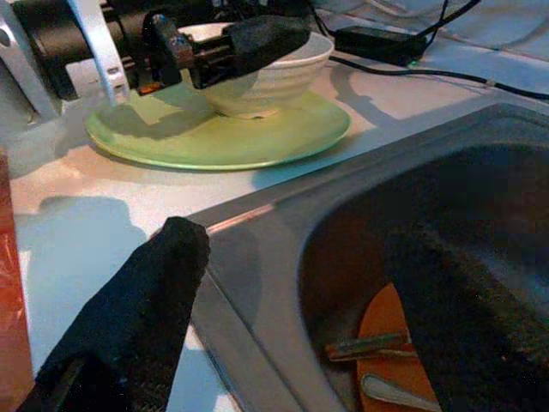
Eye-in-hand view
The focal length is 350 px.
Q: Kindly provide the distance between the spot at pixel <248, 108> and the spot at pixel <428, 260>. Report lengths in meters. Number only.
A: 0.258
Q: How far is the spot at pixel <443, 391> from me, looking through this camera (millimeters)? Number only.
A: 74
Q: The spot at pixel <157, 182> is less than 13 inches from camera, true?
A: Yes
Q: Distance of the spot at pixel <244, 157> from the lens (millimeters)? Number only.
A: 272
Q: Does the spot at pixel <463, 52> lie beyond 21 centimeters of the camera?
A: Yes
